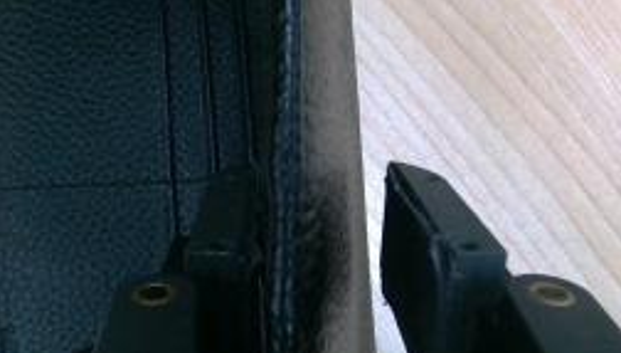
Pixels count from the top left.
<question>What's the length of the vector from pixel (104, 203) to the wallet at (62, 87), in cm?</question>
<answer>Straight line: 2.9 cm.</answer>
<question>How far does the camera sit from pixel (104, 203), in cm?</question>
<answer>Looks like 12.4 cm.</answer>
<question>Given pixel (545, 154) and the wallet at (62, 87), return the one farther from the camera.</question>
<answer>Pixel (545, 154) is the farther one.</answer>
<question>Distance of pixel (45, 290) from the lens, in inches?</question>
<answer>It's about 4.6 in away.</answer>
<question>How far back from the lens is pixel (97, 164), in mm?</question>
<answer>124 mm from the camera.</answer>
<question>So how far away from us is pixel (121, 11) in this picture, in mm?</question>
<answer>Around 128 mm.</answer>
